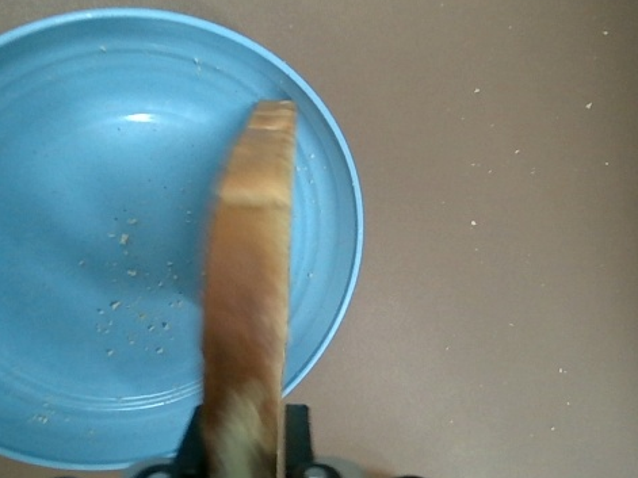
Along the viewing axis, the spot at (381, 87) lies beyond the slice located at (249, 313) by 5.8 inches.
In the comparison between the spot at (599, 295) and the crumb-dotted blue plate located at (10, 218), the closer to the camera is the crumb-dotted blue plate located at (10, 218).
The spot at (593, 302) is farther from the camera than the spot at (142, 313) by 6.6 inches.
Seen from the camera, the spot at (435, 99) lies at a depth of 11.0 inches.
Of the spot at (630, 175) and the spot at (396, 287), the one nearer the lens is the spot at (396, 287).
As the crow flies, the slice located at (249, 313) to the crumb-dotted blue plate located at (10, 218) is 5.4 inches.
